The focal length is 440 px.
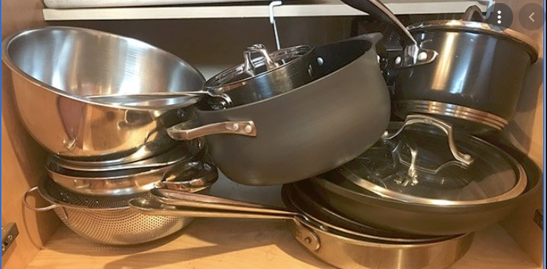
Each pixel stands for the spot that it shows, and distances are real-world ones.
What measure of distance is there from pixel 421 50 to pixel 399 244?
31 centimetres

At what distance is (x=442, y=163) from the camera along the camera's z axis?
786 millimetres

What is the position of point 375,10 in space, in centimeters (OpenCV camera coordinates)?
(16, -19, 69)

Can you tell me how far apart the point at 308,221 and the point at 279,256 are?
0.10 m

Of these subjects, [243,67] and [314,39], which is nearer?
[243,67]

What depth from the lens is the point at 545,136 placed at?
2.37ft

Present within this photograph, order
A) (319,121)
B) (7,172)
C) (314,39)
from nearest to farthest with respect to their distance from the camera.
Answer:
1. (319,121)
2. (7,172)
3. (314,39)

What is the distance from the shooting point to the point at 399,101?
29.5 inches

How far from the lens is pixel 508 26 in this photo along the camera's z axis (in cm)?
84

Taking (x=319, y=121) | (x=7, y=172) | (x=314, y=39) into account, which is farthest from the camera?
(x=314, y=39)

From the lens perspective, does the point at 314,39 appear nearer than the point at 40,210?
No

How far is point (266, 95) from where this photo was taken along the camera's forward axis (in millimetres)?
696

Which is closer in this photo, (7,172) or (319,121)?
(319,121)

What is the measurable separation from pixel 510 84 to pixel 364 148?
25 centimetres

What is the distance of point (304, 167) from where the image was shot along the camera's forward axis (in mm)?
635

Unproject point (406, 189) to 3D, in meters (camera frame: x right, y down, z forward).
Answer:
(0.21, 0.09, 0.71)

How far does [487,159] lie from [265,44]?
0.54 meters

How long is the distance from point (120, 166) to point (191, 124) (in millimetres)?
158

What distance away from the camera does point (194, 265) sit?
0.75 m

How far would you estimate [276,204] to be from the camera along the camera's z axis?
3.00 ft

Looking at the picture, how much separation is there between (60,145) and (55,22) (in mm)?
326

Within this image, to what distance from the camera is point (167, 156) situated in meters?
0.77

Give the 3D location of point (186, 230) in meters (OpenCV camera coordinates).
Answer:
(-0.17, 0.18, 0.85)
